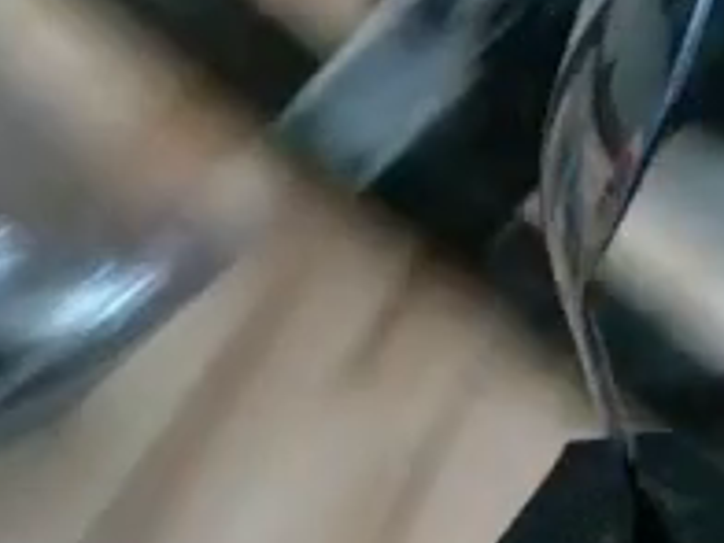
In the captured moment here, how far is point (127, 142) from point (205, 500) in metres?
0.157

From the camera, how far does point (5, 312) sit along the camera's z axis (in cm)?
38.0

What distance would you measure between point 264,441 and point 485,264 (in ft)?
0.530

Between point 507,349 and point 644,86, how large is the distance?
42.4 cm

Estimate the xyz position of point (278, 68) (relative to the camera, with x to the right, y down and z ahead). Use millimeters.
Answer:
(-36, -92, 553)

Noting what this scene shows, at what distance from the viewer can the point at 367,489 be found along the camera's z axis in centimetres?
45.1

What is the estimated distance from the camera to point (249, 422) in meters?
0.442

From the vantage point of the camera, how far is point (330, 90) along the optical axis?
1.819 ft

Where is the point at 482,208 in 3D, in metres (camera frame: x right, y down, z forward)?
(0.057, -0.029, 0.556)

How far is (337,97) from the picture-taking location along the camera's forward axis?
1.818 feet

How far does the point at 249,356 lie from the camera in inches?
18.15

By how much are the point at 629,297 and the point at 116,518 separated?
29.1 cm

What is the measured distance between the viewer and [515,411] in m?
0.521

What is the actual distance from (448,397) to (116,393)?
0.146m

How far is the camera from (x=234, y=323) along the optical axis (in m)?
0.467

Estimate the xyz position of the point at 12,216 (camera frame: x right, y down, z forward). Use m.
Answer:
(-0.121, -0.019, 0.439)

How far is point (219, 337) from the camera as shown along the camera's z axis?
0.459 meters
